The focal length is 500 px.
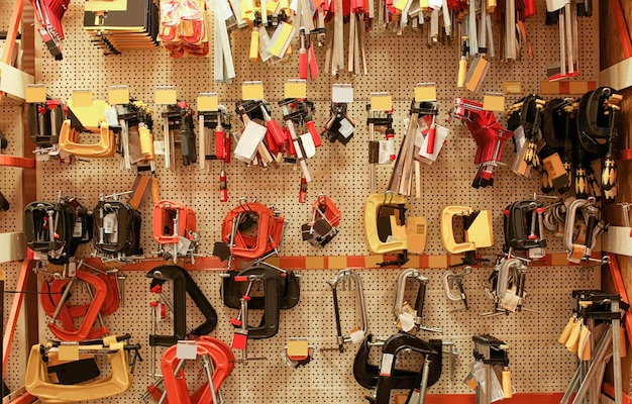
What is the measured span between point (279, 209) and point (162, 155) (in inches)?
31.5

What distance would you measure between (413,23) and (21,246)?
2699 millimetres

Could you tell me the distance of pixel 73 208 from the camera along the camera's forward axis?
294 cm

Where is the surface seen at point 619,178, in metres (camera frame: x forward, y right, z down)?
(3.02, 1.84, -0.14)

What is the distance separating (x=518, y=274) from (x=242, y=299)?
5.42 ft

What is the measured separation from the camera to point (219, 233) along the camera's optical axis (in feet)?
10.3

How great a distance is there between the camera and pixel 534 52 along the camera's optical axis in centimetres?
313

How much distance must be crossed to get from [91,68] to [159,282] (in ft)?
4.62

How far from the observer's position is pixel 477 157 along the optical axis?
3064 millimetres

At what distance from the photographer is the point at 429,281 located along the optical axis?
3.12 metres

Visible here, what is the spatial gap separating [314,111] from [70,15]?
1649mm

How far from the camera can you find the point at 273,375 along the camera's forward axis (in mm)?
3123

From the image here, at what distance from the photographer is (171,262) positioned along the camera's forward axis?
3.11 meters

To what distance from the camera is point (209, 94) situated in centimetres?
294

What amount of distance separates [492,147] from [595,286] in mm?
1123

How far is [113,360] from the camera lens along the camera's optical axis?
9.82 feet

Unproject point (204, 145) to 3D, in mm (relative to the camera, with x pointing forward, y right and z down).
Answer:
(2973, -667, -335)

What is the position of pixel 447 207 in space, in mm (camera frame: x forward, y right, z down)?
(3006, 796, 34)
